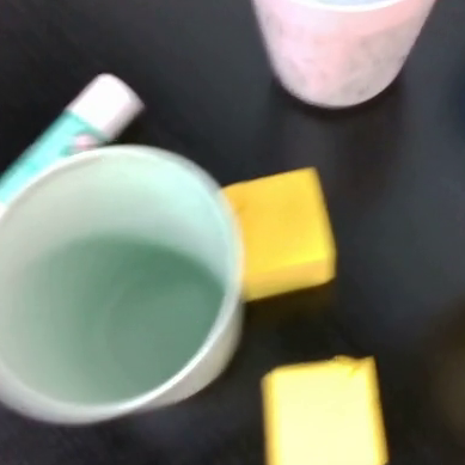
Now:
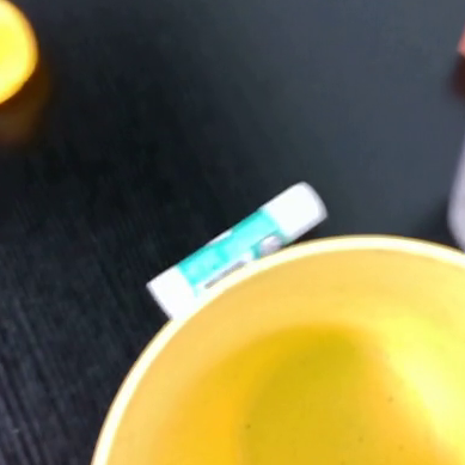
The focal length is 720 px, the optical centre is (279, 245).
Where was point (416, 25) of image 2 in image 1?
out of view
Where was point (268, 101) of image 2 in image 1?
[58, 5]
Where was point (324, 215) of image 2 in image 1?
[139, 105]
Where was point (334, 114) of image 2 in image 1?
[131, 1]
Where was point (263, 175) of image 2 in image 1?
[68, 81]
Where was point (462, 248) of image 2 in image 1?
[291, 100]
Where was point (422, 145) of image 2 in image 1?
[231, 9]
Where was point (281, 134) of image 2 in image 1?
[79, 35]
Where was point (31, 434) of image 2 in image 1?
out of view
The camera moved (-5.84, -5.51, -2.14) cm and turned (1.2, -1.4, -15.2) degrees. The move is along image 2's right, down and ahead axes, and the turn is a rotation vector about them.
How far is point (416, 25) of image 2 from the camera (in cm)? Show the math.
Match in image 1: out of view, so can't triangulate
Depth ≈ 39.6 cm
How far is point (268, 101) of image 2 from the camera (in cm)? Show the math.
Match in image 1: (58, 5)
Lens distortion: small
Without the rotation = (58, 5) rotated by (-1.2, 1.4, 15.2) degrees = (146, -24)
Disparity in y = -24 - 101 = -125 px
Pixels from centre = -24 - 245 = -269 px
Depth = (focal length · move down - pixels from centre · move ahead) / disparity = (720 · (-5.51) - (-269) · (-2.14)) / (-125) = (-3967.2 - 575.66) / (-125) = -4542.86 / (-125) = 36.3 cm
